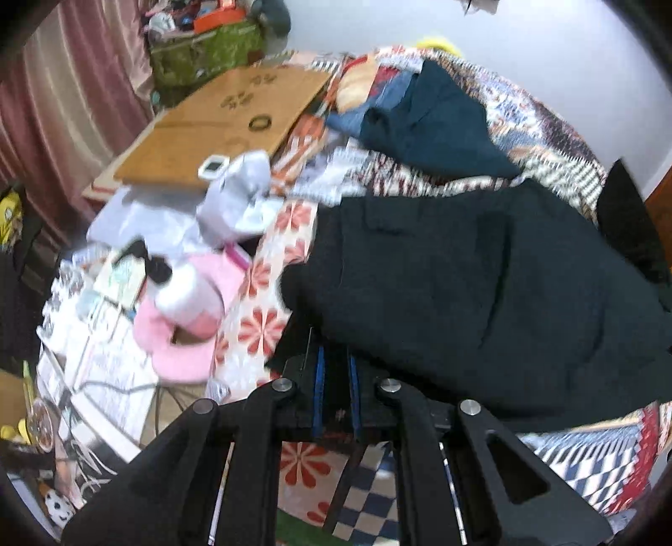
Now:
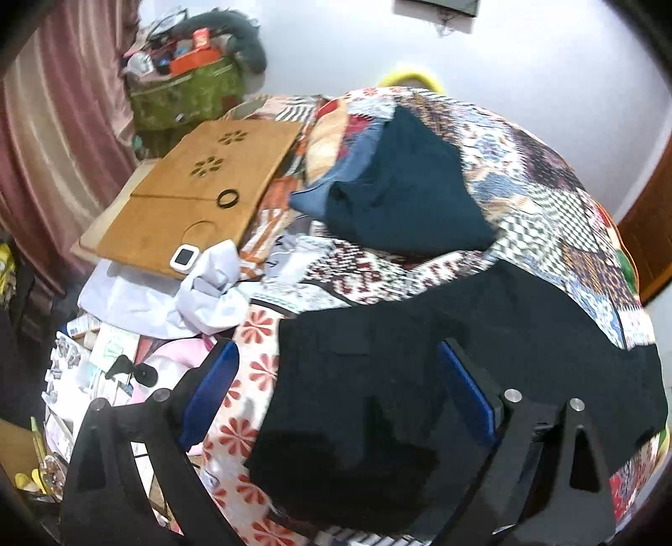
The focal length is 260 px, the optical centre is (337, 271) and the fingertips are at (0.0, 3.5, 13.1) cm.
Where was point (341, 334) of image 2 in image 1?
[387, 214]
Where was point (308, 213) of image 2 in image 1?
[345, 132]
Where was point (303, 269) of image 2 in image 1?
[339, 176]
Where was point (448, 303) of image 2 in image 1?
[487, 202]
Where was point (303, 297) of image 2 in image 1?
[342, 193]
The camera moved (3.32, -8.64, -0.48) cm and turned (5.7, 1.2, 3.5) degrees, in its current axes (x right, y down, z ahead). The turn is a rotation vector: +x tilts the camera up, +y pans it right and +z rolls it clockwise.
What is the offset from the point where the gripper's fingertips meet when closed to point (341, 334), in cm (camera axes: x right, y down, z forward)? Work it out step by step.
In image 1: (387, 214)
Lens distortion: small
Corrected for the turn = (387, 214) rotated by (-5.7, -1.2, -3.5) degrees = (378, 238)
Disparity in y = 238 - 334 = -96 px
Pixels from centre = 238 - 271 = -33 px
Depth = (focal length * move down - pixels from centre * move ahead) / disparity = (260 * (-8.64) - (-33) * (-0.48)) / (-96) = (-2246.4 - 15.84) / (-96) = -2262.24 / (-96) = 23.6 cm
Right of the camera = (x - centre x) * depth / focal length = (341 - 337) * 23.6 / 260 = 0.4 cm
Down from the camera = (y - centre y) * depth / focal length = (334 - 271) * 23.6 / 260 = 5.7 cm
Offset = (right, down, depth) - fingertips = (0.4, 5.7, 23.6) - (0.0, 3.5, 13.1) = (0.4, 2.2, 10.5) cm
Between the fingers? no
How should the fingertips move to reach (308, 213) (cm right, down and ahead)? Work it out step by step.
In image 1: (345, 132)
Lens distortion: too large to triangulate
Depth by eye ~ 36.8 cm
Right of the camera ~ -4.1 cm
Down from the camera ~ -8.4 cm
Offset = (right, down, depth) - fingertips = (-4.1, -8.4, 36.8) - (0.0, 3.5, 13.1) = (-4.1, -11.9, 23.7) cm
Between the fingers? no
